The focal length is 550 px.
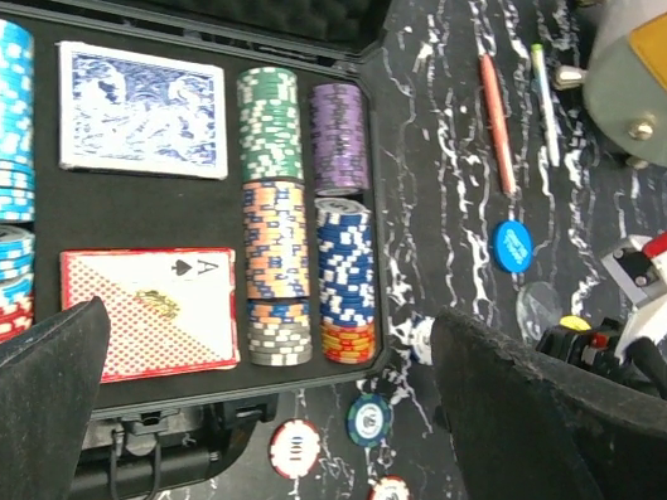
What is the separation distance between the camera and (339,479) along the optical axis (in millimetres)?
405

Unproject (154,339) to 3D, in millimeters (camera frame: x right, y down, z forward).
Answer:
(-92, 46, 272)

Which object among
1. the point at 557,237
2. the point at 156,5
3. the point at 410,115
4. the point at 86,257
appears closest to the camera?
the point at 86,257

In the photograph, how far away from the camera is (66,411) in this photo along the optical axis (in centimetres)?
11.4

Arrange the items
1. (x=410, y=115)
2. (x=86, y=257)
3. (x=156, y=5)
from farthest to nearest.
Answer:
(x=410, y=115), (x=156, y=5), (x=86, y=257)

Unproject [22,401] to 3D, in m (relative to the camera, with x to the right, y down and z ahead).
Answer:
(-0.057, 0.028, 0.094)

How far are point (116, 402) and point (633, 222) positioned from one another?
2.071ft

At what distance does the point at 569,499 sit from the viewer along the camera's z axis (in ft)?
0.273

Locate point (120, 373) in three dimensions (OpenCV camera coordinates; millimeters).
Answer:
(-106, 61, 261)

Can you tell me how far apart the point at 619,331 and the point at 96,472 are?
32.2 cm

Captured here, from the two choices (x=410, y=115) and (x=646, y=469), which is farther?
(x=410, y=115)

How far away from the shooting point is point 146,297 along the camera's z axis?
0.271 meters

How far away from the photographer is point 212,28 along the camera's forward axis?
0.312m

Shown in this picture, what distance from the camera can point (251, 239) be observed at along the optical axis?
314 millimetres

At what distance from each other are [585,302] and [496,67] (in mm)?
265

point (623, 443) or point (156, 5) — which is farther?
point (156, 5)

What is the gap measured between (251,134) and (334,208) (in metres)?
0.075

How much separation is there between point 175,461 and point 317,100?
23.8 cm

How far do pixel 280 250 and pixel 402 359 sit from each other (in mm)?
186

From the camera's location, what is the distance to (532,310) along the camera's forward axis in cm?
54.7

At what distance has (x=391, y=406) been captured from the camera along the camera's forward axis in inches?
17.29

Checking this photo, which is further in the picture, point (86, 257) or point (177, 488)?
point (177, 488)

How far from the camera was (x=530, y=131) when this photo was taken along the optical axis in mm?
579
